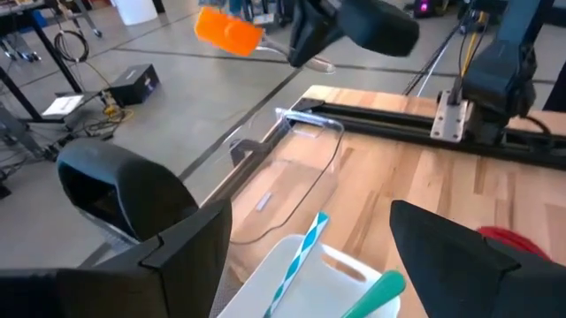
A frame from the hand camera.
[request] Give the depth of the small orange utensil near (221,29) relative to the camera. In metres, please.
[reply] 0.251 metres
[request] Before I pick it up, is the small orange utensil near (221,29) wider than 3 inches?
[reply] no
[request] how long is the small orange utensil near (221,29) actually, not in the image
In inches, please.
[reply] 2.2 inches
